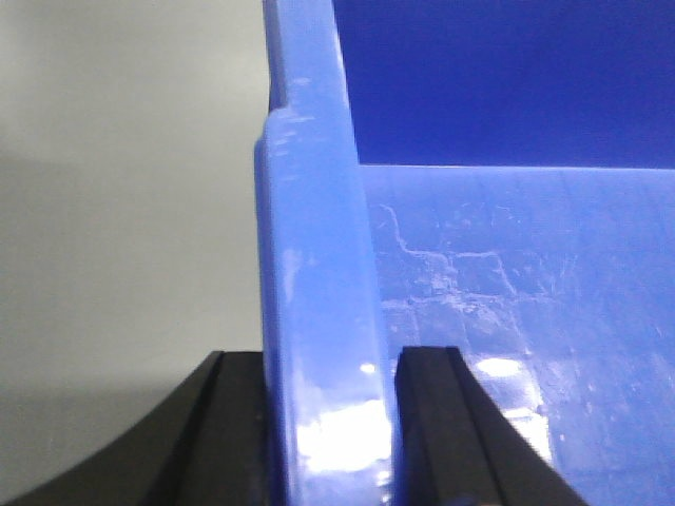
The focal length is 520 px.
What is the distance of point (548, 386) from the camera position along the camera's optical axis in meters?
0.274

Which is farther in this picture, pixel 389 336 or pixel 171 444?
pixel 389 336

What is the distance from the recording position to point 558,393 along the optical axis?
27.5 cm

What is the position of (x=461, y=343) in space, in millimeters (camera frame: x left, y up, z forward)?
(-73, -59, 279)

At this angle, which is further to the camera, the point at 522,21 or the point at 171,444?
the point at 522,21

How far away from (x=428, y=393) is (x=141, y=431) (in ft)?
0.147

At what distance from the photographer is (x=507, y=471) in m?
0.071

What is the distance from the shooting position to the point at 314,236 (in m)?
0.089

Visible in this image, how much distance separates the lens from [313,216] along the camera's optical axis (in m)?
0.091

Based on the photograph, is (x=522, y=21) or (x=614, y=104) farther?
(x=614, y=104)

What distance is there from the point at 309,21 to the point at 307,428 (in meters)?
0.084

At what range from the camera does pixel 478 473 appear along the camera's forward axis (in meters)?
0.070

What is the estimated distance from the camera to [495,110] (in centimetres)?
27.6

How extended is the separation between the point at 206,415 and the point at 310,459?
2.0 cm

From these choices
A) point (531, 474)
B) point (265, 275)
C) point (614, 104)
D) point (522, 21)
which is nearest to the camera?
point (531, 474)

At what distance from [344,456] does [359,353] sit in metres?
0.015

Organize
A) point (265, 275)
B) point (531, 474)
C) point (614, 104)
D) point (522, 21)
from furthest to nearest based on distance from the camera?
1. point (614, 104)
2. point (522, 21)
3. point (265, 275)
4. point (531, 474)

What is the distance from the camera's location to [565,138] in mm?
313

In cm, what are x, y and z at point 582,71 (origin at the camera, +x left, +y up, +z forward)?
(-12.8, 8.1, 26.0)

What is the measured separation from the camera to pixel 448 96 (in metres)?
0.261

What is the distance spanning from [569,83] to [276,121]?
0.719ft

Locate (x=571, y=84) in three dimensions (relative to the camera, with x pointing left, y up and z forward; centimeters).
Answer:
(-12.6, 7.6, 26.7)

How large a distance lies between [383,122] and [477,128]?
54mm
